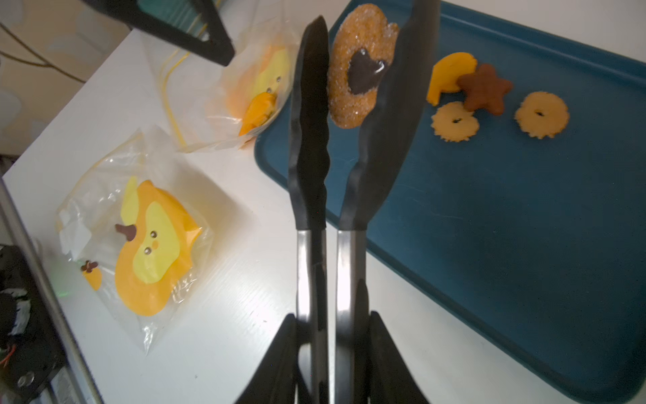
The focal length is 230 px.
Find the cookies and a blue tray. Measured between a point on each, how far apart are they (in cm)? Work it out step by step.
Cookies: pixel (485, 91), depth: about 22.0 cm
Blue tray: pixel (525, 262), depth: about 19.6 cm
Offset in the image plane: about 15.0 cm
Depth offset = 22.0 - 19.6 = 2.4 cm
Distance = sqrt(offset in the image plane^2 + depth offset^2) = sqrt(15.0^2 + 2.4^2) = 15.2 cm
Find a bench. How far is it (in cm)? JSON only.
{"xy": [227, 332], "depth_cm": 24.1}
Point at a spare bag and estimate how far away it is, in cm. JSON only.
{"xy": [140, 244], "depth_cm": 24.9}
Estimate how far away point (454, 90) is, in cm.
23.7
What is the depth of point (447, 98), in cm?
24.3
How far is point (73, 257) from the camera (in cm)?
26.3
